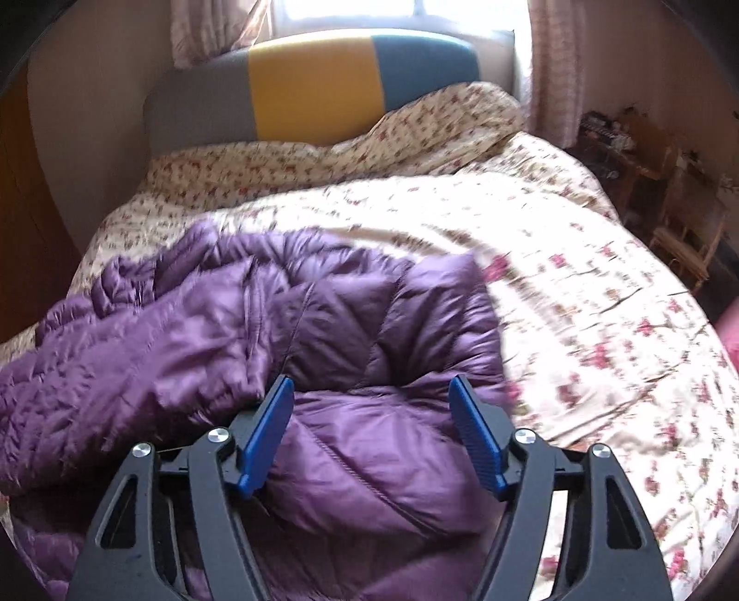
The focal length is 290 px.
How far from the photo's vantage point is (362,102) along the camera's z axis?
67.6cm

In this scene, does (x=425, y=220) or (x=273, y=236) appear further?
(x=425, y=220)

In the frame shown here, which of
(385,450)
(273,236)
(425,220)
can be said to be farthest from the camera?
(425,220)

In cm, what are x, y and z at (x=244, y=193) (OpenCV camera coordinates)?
(-35.9, -34.0, 72.9)

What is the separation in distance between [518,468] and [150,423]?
14.7cm

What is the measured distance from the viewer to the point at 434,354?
0.495ft

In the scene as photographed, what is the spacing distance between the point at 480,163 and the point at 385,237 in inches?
25.88

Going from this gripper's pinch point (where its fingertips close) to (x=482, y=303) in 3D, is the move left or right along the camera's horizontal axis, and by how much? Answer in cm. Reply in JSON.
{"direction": "right", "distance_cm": 7.0}

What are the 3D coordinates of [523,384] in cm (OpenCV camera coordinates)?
(10.5, 5.1, 16.4)

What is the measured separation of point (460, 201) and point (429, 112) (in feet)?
1.628

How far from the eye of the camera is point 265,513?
0.098 metres

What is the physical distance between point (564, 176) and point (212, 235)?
76.9 centimetres

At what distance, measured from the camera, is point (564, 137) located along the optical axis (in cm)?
82.3

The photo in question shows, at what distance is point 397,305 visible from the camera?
17.3cm

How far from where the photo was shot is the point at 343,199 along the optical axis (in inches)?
19.10

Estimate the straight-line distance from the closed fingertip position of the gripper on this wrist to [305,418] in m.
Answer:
0.039

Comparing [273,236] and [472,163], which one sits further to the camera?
[472,163]

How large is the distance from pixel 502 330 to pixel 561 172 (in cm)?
65.0

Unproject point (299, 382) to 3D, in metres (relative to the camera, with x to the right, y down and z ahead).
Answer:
(-0.039, 0.043, 0.158)

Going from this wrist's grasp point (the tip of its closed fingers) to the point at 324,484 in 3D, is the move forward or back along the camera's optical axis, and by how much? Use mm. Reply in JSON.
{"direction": "back", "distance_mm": 23}

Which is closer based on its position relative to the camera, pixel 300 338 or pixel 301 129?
pixel 300 338

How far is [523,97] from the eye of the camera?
78.6cm

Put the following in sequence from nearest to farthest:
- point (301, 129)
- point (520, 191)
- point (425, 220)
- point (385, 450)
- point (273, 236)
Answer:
1. point (385, 450)
2. point (273, 236)
3. point (425, 220)
4. point (520, 191)
5. point (301, 129)

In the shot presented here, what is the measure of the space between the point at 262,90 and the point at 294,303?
31.21 inches

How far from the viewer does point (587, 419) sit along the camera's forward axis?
0.137 meters

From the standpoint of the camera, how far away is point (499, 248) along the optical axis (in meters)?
0.245

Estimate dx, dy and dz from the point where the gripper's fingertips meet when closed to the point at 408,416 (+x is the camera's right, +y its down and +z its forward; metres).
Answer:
(0.019, 0.017, 0.004)
